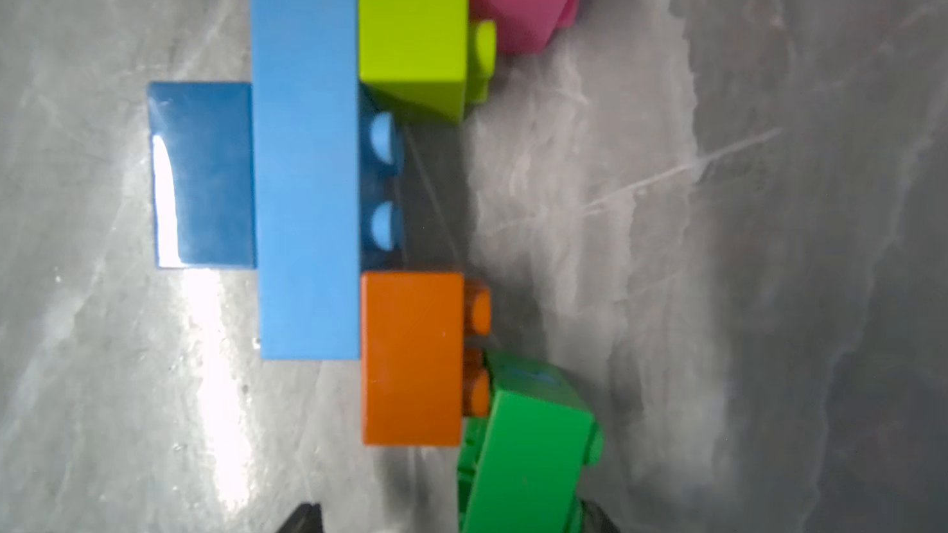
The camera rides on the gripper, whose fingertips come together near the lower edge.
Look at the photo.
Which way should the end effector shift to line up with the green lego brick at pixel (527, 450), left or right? right
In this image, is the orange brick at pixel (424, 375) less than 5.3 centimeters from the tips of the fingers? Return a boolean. true
